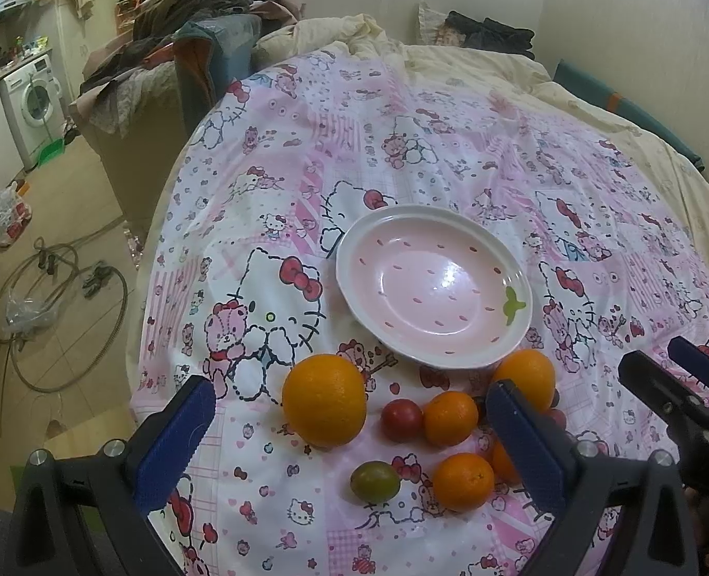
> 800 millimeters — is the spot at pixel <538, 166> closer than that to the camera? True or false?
True.
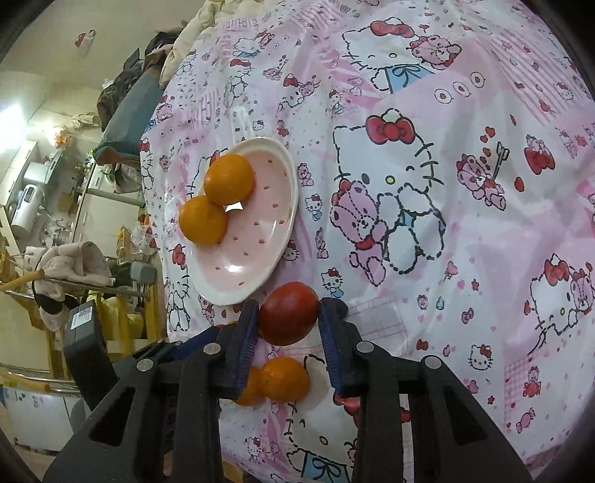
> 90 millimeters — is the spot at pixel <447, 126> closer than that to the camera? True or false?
False.
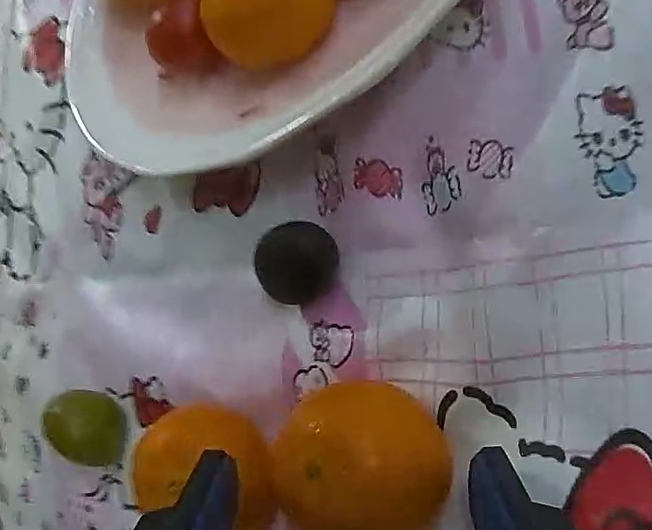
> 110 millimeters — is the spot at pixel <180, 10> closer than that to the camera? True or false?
False.
